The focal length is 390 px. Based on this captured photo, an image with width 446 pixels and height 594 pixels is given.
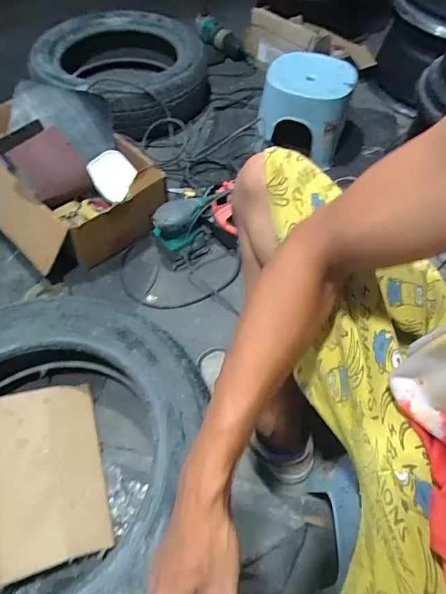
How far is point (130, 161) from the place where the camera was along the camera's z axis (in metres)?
0.907

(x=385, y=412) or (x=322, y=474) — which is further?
(x=322, y=474)

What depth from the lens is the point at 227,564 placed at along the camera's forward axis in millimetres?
308

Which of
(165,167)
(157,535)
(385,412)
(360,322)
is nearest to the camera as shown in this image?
(385,412)

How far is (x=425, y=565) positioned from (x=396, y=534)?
2.6 centimetres

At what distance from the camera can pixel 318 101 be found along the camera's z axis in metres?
0.985

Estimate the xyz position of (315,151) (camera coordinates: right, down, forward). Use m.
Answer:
(0.251, -0.398, 1.072)

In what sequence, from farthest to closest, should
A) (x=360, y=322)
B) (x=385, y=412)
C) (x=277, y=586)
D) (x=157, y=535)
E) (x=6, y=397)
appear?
(x=6, y=397) > (x=277, y=586) > (x=157, y=535) > (x=360, y=322) > (x=385, y=412)

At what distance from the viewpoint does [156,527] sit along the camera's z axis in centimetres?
50.3

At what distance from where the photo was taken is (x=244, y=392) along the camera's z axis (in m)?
0.337

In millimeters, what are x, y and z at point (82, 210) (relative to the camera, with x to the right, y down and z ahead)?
(-309, -191, 865)

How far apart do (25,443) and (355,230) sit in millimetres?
618

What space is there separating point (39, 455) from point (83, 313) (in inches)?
9.39

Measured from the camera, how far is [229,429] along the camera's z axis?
1.084 ft

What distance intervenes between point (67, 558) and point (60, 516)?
0.059m

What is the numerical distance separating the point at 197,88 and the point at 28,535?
3.776 ft

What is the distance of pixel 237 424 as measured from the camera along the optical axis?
33.2 cm

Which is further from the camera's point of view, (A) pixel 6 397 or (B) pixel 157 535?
(A) pixel 6 397

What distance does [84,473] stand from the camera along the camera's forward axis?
64.6cm

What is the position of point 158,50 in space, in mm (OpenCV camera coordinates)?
(-221, -843, 1338)

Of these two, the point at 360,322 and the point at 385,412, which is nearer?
the point at 385,412

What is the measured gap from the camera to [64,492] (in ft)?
2.024

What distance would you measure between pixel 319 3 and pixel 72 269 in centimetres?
130.1
